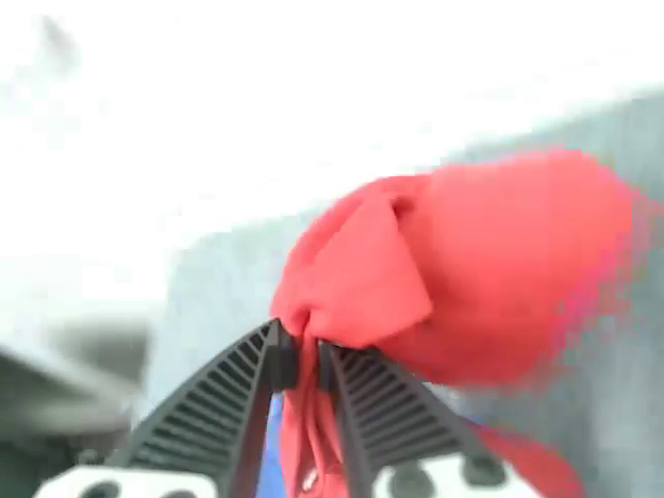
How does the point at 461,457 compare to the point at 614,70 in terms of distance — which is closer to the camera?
the point at 461,457

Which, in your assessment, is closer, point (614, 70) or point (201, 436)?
point (201, 436)

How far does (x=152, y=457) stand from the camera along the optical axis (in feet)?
0.263

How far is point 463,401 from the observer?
1.050ft

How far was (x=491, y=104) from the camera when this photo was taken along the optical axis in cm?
39.0

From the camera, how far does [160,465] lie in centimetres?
7.9

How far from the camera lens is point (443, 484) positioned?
2.83 inches

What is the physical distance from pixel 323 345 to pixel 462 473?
5.2 cm

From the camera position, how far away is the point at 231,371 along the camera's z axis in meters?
0.107

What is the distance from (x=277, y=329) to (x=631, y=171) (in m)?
0.318

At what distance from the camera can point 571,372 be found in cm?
30.8

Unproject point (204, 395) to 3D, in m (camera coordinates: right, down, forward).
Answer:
(-0.026, 0.030, 0.097)

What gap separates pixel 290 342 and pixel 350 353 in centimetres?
1.7

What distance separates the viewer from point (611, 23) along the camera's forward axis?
1.159 feet

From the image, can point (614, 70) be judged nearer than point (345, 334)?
No

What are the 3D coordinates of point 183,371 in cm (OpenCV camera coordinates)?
(-13.0, 10.8, 41.8)

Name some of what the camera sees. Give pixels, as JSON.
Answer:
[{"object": "red shirt", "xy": [415, 281]}]

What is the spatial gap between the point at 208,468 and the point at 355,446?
0.025 metres
